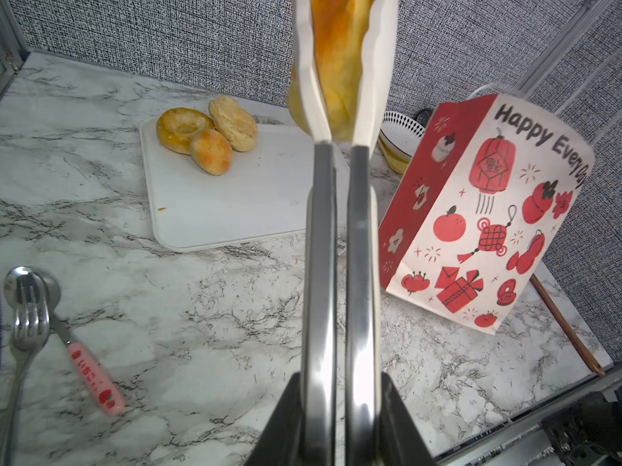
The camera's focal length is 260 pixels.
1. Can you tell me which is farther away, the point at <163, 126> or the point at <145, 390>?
the point at <163, 126>
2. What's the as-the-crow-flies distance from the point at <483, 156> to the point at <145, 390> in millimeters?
approximately 457 millimeters
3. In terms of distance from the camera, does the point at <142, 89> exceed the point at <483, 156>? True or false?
true
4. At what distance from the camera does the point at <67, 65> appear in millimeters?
approximately 508 millimeters
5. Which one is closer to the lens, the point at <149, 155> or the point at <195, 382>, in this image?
the point at <195, 382>
